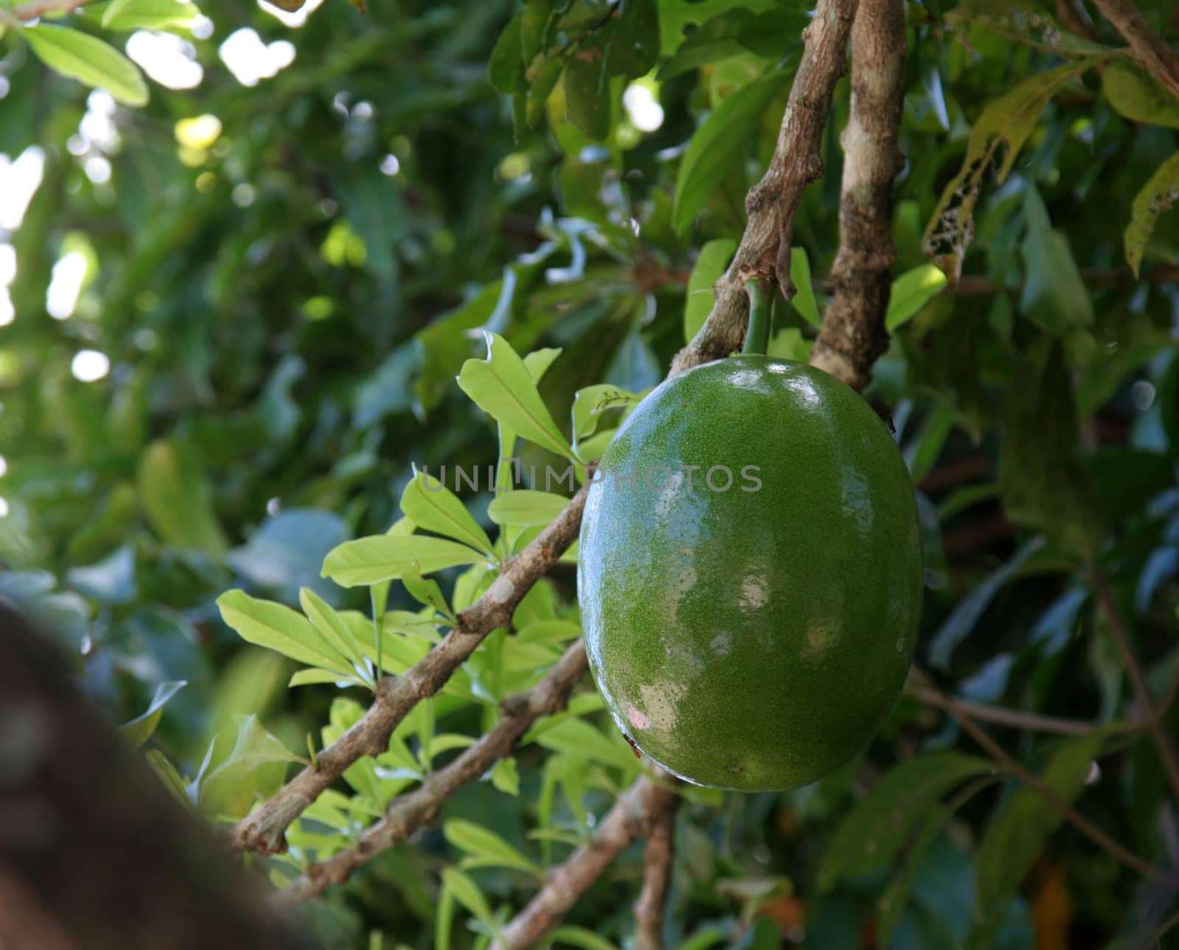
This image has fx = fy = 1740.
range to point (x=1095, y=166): 99.0 cm
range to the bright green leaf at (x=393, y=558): 72.6 cm
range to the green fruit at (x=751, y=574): 61.8 cm
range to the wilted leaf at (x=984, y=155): 83.4 cm
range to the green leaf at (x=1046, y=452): 106.8 cm
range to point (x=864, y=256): 76.9 cm
